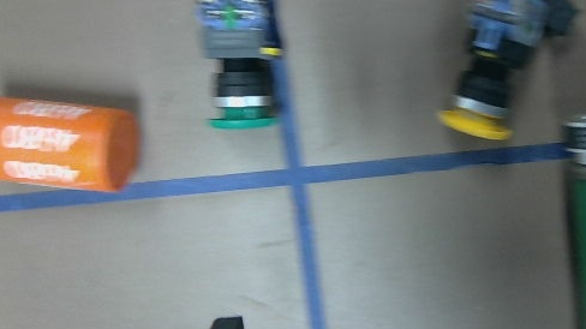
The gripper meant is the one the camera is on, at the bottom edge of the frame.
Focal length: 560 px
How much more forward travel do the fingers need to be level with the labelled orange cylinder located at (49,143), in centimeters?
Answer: roughly 13 centimeters
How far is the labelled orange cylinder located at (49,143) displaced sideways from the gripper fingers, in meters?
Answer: left by 0.18 meters
